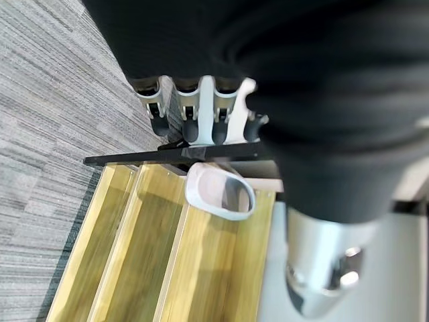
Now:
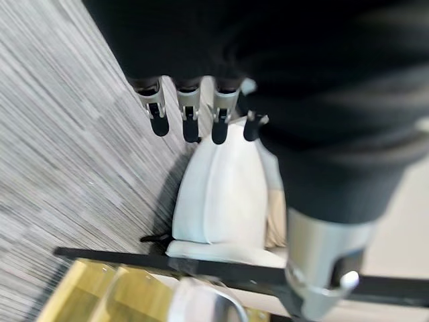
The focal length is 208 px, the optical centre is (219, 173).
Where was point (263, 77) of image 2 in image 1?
on the gripper
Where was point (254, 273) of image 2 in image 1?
[256, 151]
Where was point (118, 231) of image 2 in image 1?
[136, 141]
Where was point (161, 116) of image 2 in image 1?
on the gripper
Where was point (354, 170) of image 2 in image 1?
on the gripper
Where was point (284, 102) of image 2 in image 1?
on the gripper
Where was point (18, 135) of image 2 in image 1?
[10, 50]
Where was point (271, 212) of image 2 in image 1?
hidden
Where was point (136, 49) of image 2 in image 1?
on the gripper
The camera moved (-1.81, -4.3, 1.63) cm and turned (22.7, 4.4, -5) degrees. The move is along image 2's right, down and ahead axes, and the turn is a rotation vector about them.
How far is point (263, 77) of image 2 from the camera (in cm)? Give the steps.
Same point in image 1: it moves with the camera, so can't triangulate
Estimated depth ≈ 5.5 cm
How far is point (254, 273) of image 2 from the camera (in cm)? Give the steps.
Same point in image 1: (256, 151)
Lens distortion: small
Corrected for the turn = (256, 151) rotated by (-22.7, -4.4, 5) degrees = (239, 238)
Disparity in y = 238 - 273 = -35 px
Pixels from centre = 238 - 173 = 65 px
Depth = (focal length × move down - pixels from centre × move ahead) / disparity = (208 × (-4.3) - 65 × 1.63) / (-35) = (-894.4 - 105.95) / (-35) = -1000.35 / (-35) = 28.6 cm
